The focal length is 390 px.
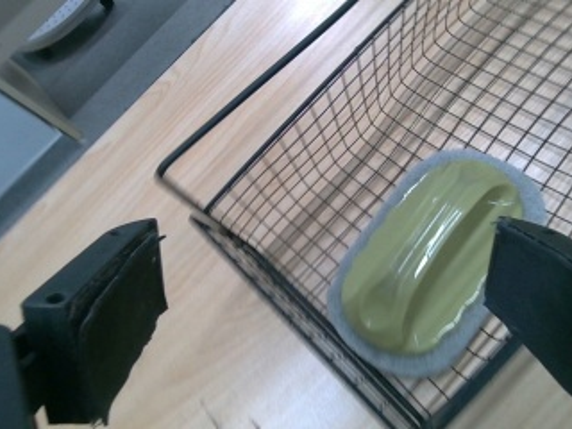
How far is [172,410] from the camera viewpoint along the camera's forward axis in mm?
250

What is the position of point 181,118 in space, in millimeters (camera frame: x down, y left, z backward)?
(-87, 95, -353)

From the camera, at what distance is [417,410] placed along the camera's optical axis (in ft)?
0.68

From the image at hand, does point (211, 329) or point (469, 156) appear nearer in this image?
point (469, 156)

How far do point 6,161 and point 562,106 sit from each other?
140.2 cm

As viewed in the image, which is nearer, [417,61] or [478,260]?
[478,260]

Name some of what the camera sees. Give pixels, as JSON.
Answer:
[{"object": "black wire basket", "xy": [288, 215]}]

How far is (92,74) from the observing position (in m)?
1.49

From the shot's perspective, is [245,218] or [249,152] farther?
[249,152]

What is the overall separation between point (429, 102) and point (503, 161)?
0.242 feet

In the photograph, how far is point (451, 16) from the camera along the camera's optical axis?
0.29 meters

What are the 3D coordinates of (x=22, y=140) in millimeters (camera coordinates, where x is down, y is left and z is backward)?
(-229, 813, -1181)

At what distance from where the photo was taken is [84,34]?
161.5 cm

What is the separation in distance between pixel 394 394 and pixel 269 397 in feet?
0.25

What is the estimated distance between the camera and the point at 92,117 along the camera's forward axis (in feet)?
4.56

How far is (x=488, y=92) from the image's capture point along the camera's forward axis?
0.26m

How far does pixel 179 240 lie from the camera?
302 millimetres

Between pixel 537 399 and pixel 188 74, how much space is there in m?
0.36
